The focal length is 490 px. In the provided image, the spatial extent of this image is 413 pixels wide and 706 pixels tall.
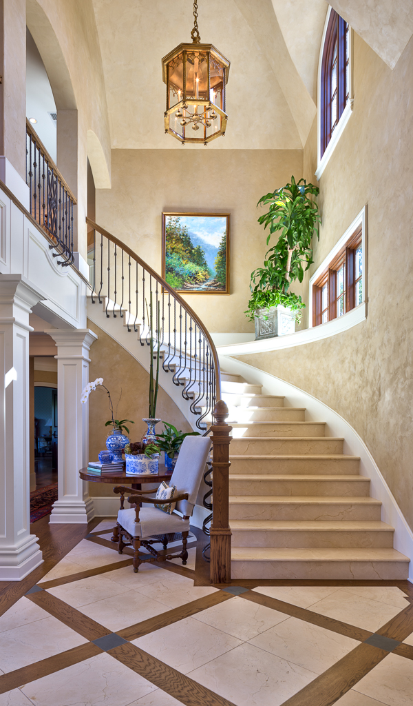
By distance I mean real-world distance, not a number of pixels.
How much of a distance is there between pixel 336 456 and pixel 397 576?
51.6 inches

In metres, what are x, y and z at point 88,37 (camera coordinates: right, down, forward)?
(-1.56, -4.15, 6.47)

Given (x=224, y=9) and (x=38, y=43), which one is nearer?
(x=38, y=43)

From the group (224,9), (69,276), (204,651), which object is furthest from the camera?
(224,9)

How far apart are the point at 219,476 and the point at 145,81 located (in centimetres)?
715

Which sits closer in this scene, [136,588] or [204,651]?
[204,651]

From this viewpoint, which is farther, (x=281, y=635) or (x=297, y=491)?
(x=297, y=491)

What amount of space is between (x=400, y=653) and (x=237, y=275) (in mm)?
6571

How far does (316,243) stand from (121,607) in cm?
547

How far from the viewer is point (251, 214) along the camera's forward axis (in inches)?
332

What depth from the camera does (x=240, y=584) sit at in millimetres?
3492

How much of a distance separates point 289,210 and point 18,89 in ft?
13.9

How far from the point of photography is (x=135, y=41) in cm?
786

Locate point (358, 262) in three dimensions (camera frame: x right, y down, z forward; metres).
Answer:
(1.68, -1.00, 5.42)

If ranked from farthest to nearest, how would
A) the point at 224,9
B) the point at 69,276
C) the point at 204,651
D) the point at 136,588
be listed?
the point at 224,9
the point at 69,276
the point at 136,588
the point at 204,651

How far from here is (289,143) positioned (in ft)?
27.6

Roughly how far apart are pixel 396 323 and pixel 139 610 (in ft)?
9.20

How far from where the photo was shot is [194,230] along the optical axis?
27.5 feet

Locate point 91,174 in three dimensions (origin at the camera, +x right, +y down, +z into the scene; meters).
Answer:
(-2.08, -3.21, 8.86)

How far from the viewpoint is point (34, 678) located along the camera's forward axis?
91.2 inches

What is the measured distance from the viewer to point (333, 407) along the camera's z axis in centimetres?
542

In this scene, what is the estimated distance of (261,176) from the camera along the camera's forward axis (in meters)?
8.45

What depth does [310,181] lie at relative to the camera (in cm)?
757
